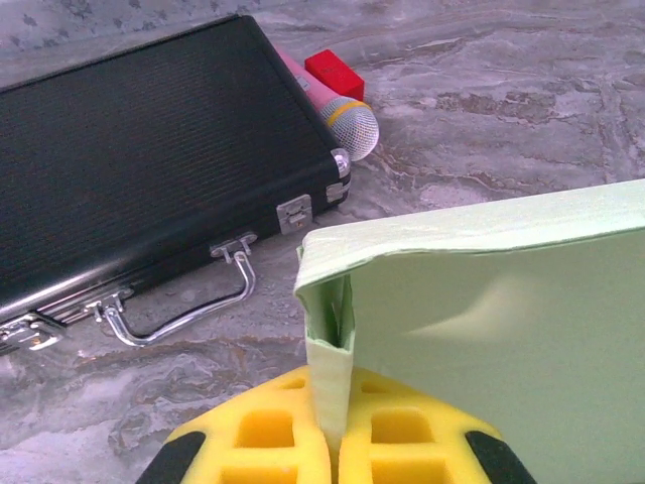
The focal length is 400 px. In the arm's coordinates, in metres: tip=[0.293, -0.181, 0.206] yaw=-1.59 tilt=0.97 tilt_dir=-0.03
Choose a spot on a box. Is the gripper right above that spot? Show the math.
Box: pixel (494, 334)
Going straight down, the gripper lands at: (332, 391)
Error right in the image ≈ 0.052 m
Error up in the image ≈ 0.022 m
Image right, in the arm's axes = (cos(yaw), sin(yaw)) = (cos(-1.59), sin(-1.59)) = (-0.019, -1.000)
Image up, in the arm's axes = (-sin(yaw), cos(yaw)) = (1.000, -0.019)
Move = error right × image right + error up × image up = 0.052 × (-0.019, -1.000) + 0.022 × (1.000, -0.019) = (0.021, -0.052) m
Goal = tip + move = (0.293, -0.181) + (0.021, -0.052) = (0.314, -0.233) m
Length of the move = √(0.021² + (-0.052)²) = 0.056 m
Lined up (within 0.02 m)? 0.056 ≥ 0.02, so no
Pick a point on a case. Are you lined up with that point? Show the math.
Case: pixel (132, 151)
Going straight down, the gripper lands at: (332, 391)
Error right in the image ≈ -0.146 m
Error up in the image ≈ 0.186 m
Image right, in the arm's axes = (cos(yaw), sin(yaw)) = (cos(-1.59), sin(-1.59)) = (-0.019, -1.000)
Image up, in the arm's axes = (-sin(yaw), cos(yaw)) = (1.000, -0.019)
Move = error right × image right + error up × image up = -0.146 × (-0.019, -1.000) + 0.186 × (1.000, -0.019) = (0.189, 0.142) m
Goal = tip + move = (0.293, -0.181) + (0.189, 0.142) = (0.482, -0.039) m
Length of the move = √(0.189² + 0.142²) = 0.236 m
Lined up (within 0.02 m)? 0.236 ≥ 0.02, so no
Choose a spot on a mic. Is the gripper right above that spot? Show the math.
Mic: pixel (343, 112)
Going straight down, the gripper lands at: (332, 391)
Error right in the image ≈ 0.010 m
Error up in the image ≈ 0.239 m
Image right, in the arm's axes = (cos(yaw), sin(yaw)) = (cos(-1.59), sin(-1.59)) = (-0.019, -1.000)
Image up, in the arm's axes = (-sin(yaw), cos(yaw)) = (1.000, -0.019)
Move = error right × image right + error up × image up = 0.010 × (-0.019, -1.000) + 0.239 × (1.000, -0.019) = (0.239, -0.015) m
Goal = tip + move = (0.293, -0.181) + (0.239, -0.015) = (0.532, -0.196) m
Length of the move = √(0.239² + (-0.015)²) = 0.239 m
Lined up (within 0.02 m)? 0.239 ≥ 0.02, so no
